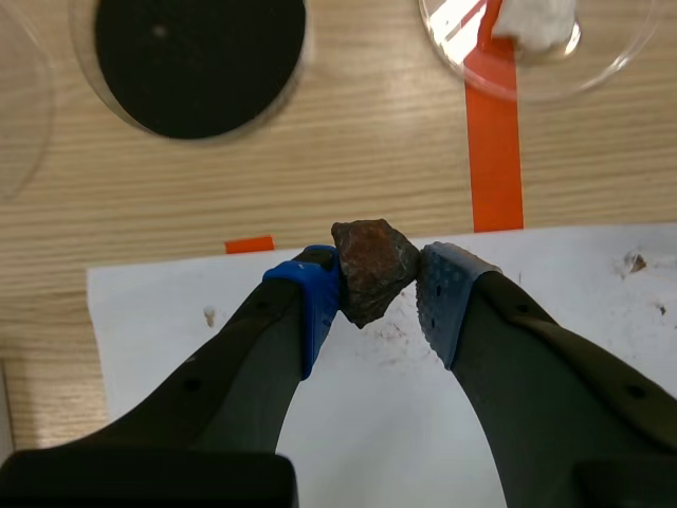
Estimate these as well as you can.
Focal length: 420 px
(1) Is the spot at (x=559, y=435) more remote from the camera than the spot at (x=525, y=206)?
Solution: No
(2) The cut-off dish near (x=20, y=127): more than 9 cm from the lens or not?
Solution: Yes
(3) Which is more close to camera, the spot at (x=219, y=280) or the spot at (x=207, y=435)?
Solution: The spot at (x=207, y=435)
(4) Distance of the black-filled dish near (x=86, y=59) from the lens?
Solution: 16.7 cm
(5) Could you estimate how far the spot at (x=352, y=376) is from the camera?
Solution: 17.7 cm
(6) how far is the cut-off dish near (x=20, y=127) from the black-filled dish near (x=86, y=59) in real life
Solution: 4.0 cm
